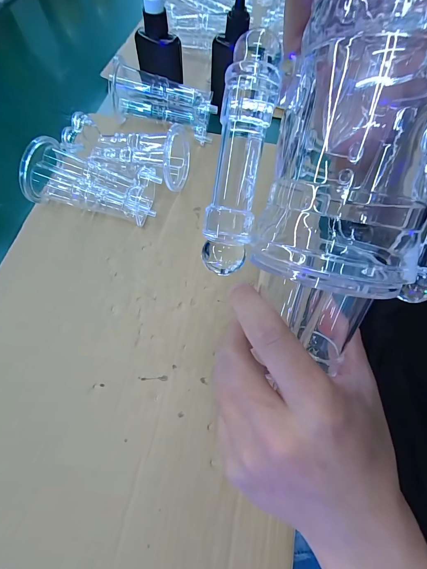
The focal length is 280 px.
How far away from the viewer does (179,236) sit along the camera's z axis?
1.045ft

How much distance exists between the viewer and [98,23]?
0.822m

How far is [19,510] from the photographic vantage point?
21.0cm

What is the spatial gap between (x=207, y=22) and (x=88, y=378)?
1.656ft

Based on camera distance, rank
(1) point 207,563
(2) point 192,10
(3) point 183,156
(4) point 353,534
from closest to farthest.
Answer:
(4) point 353,534, (1) point 207,563, (3) point 183,156, (2) point 192,10

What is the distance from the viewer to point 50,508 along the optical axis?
8.29 inches

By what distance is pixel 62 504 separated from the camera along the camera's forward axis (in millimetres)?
211

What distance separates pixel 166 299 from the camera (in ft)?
0.933

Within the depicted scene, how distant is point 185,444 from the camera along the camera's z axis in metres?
0.235

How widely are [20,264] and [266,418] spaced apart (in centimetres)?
29.0

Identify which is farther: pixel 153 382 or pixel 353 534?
pixel 153 382

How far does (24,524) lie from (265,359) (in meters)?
0.238

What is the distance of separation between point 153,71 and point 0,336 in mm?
350

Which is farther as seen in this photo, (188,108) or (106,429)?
(188,108)

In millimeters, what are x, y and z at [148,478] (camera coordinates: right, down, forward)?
(-53, 158, 223)

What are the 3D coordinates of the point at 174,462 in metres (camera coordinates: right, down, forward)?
(-0.033, 0.149, 0.230)

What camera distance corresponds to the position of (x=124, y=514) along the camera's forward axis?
0.210m

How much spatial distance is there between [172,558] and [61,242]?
30.3 centimetres

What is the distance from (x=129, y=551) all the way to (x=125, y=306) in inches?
7.61

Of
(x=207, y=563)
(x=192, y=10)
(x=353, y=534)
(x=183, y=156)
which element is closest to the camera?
(x=353, y=534)

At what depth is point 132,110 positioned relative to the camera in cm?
36.5

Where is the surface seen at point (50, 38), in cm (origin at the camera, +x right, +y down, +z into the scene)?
(-39.8, -59.9, 66.5)

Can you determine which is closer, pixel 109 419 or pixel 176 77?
pixel 109 419
